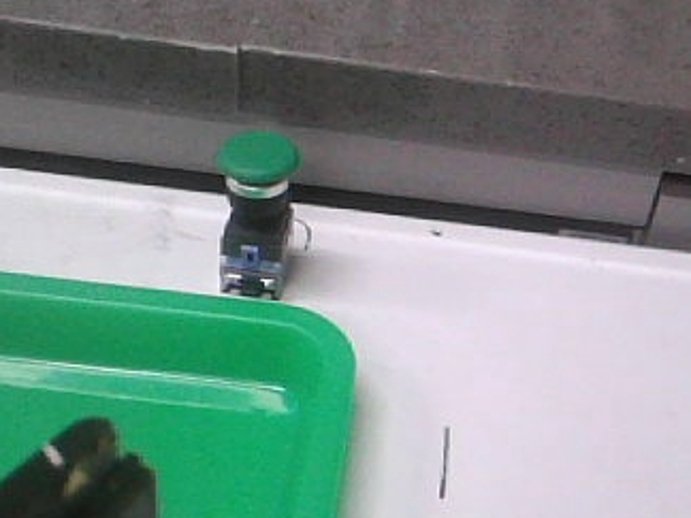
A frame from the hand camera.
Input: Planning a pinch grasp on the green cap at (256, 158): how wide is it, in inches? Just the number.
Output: 1.5
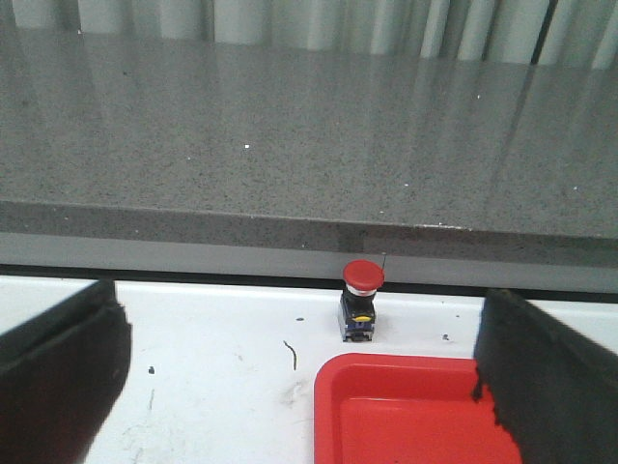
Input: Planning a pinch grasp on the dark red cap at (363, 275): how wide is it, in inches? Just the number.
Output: 1.5
